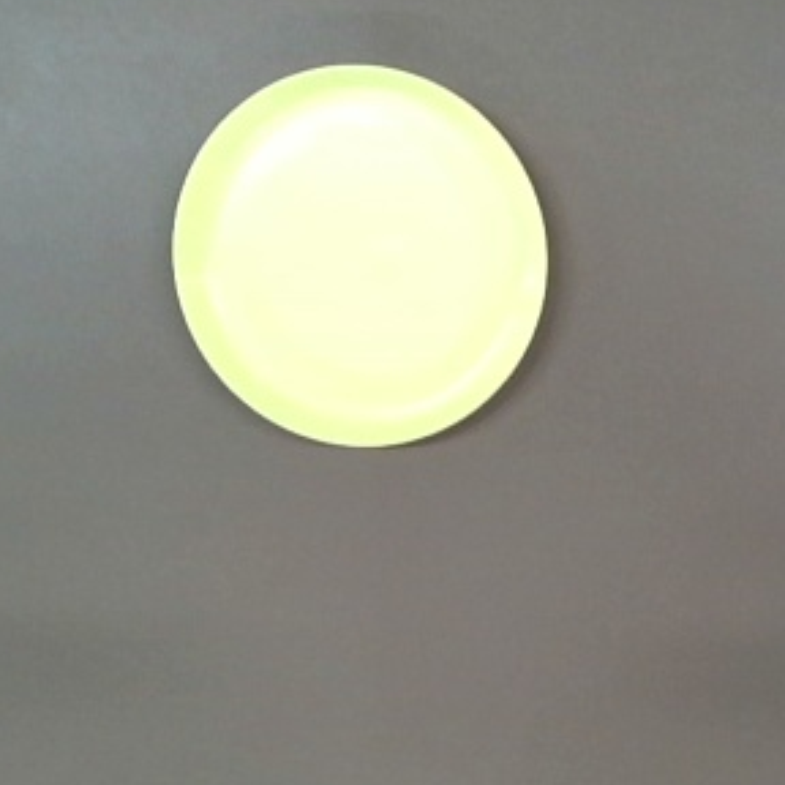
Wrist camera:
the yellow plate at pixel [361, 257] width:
7.3 inches
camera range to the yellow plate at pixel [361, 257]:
20.9 inches
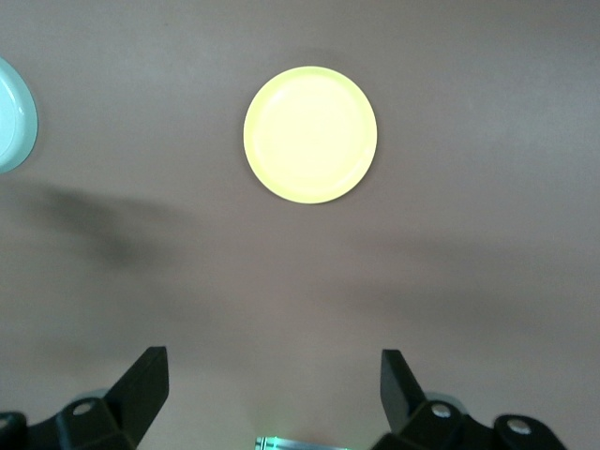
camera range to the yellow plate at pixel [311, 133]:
20.2 inches
